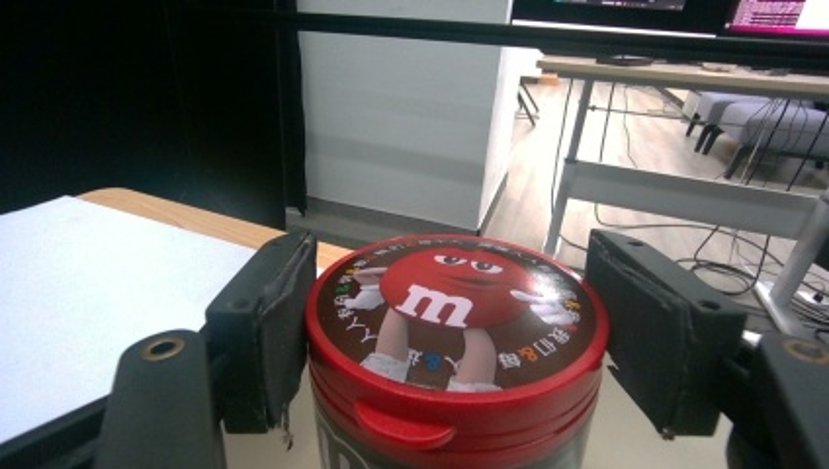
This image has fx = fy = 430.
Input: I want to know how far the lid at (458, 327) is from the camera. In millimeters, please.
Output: 73mm
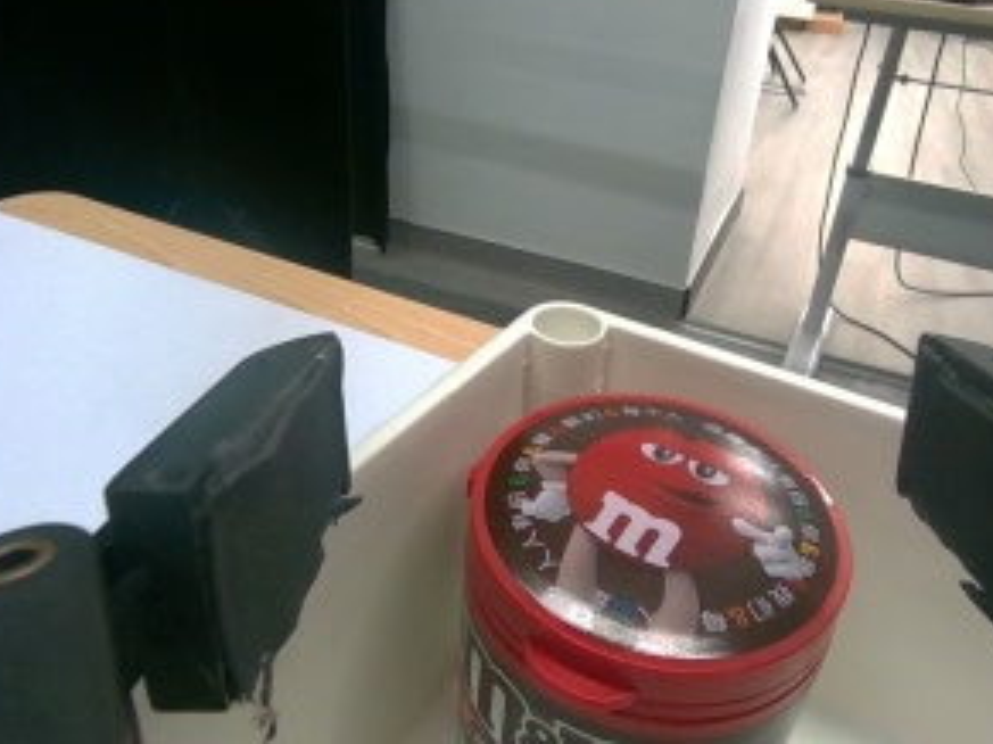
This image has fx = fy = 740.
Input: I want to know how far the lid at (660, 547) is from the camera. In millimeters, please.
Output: 115mm
